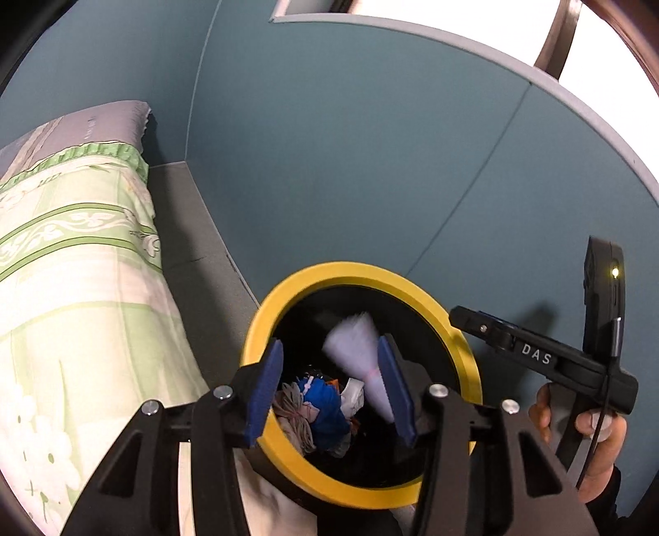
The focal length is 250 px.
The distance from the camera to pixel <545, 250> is 20.8 cm.
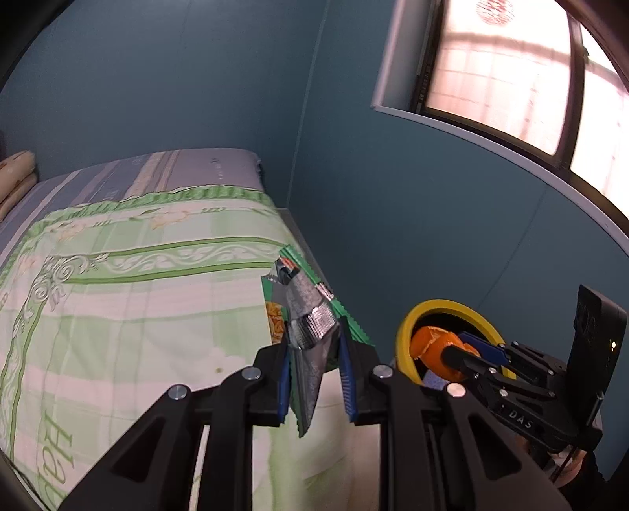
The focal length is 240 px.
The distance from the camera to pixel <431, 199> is 57.5 cm.
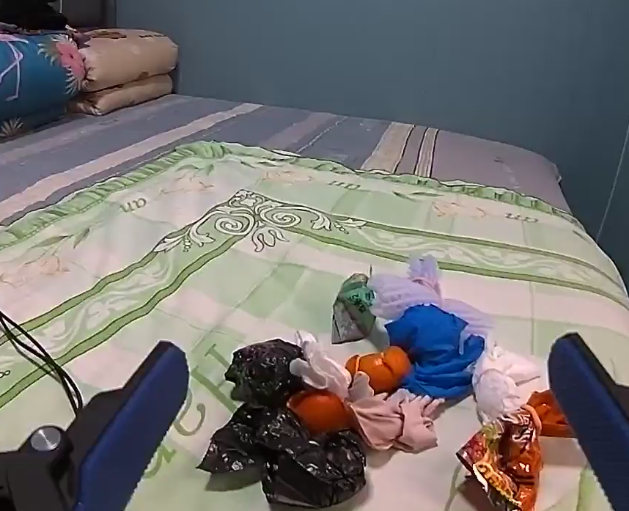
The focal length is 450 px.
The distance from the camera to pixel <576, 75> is 143.4 cm.
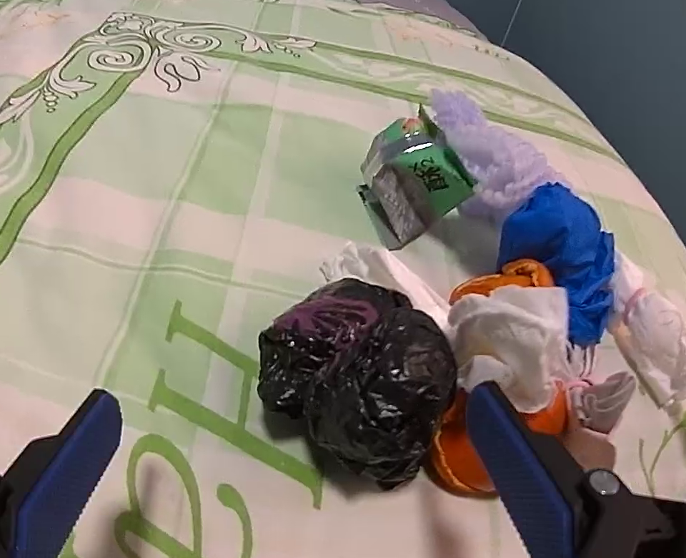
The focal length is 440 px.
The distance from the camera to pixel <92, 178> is 23.1 cm.
